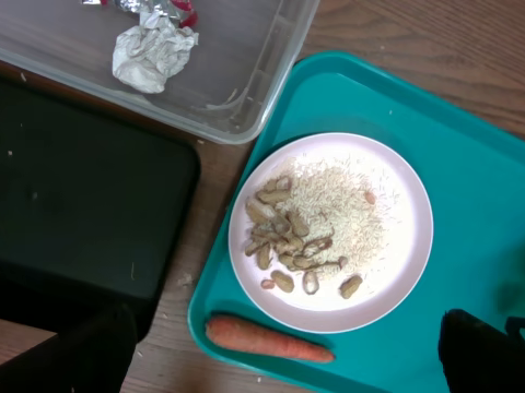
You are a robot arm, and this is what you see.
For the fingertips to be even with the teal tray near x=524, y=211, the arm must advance 24.4 cm.
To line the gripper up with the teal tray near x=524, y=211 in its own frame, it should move 23.9 cm to the right and 9.7 cm down.
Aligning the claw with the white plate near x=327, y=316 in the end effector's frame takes 3.8 cm to the right and 18.2 cm down.
